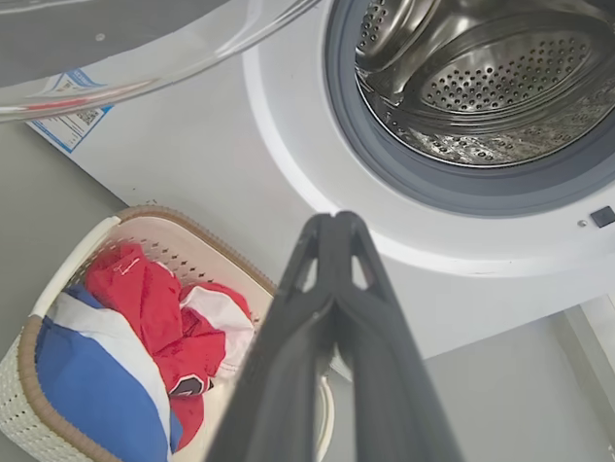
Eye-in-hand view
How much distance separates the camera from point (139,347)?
45 cm, roughly.
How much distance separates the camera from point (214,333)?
57 cm, roughly.
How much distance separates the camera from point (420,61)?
47 cm, roughly.
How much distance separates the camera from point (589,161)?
47 cm, roughly.
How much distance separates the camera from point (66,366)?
42 cm, roughly.
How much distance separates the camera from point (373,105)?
50 cm, roughly.
